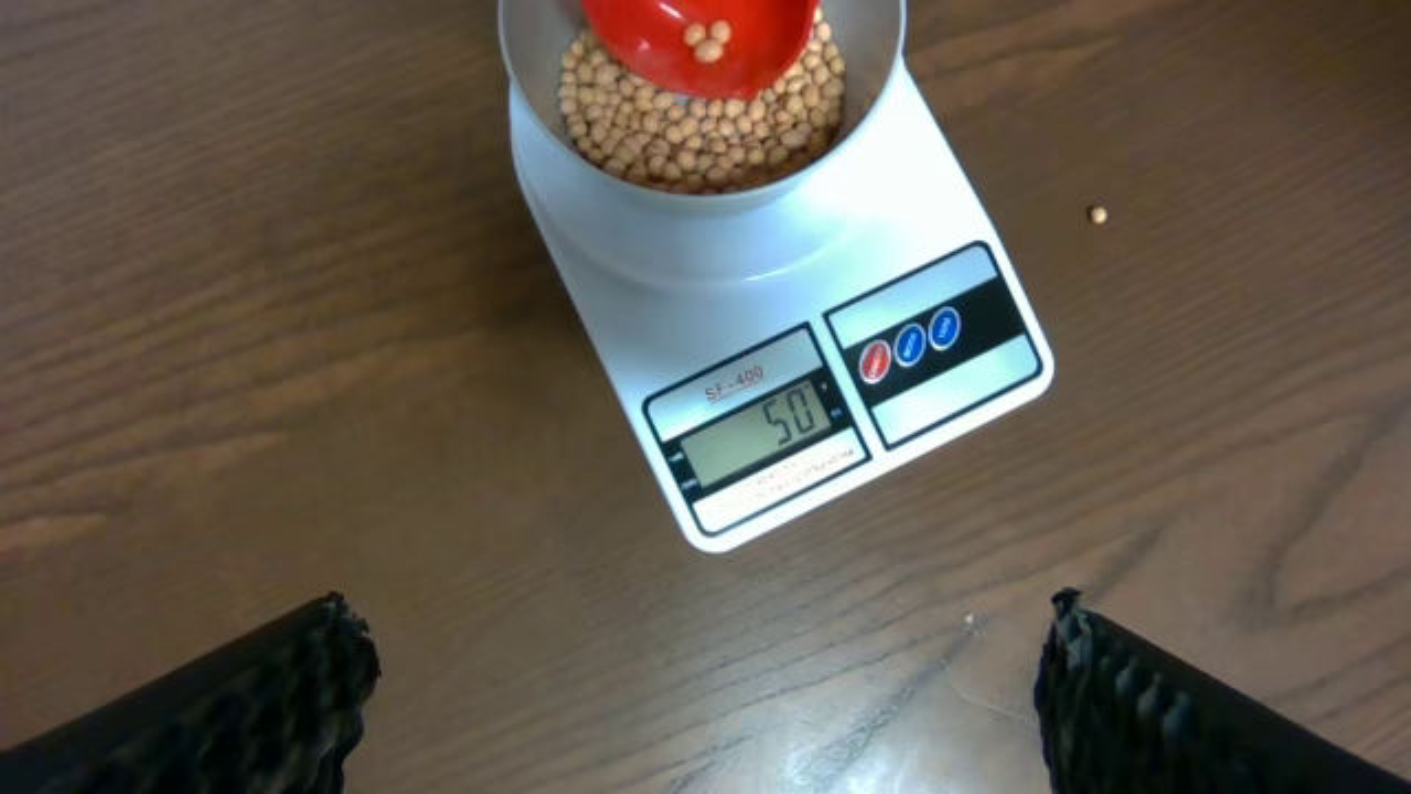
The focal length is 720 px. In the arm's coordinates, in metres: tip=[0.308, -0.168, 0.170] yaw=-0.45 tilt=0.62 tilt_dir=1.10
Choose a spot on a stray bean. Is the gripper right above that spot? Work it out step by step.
Stray bean: pixel (1096, 215)
Where the gripper would land: (702, 563)
Error right in the picture: about 0.157 m
Error up in the picture: about 0.140 m
Picture right, in the arm's axes = (cos(yaw), sin(yaw)) = (cos(-0.45), sin(-0.45)) = (0.900, -0.435)
Picture up, in the arm's axes = (-sin(yaw), cos(yaw)) = (0.435, 0.900)
Move = error right * picture right + error up * picture up = 0.157 * (0.900, -0.435) + 0.140 * (0.435, 0.900) = (0.202, 0.058) m
New position = tip + move = (0.308, -0.168) + (0.202, 0.058) = (0.510, -0.110) m
Length of the move = sqrt(0.202^2 + 0.058^2) = 0.210 m
Lined up (within 0.02 m)? 0.210 >= 0.02, so no
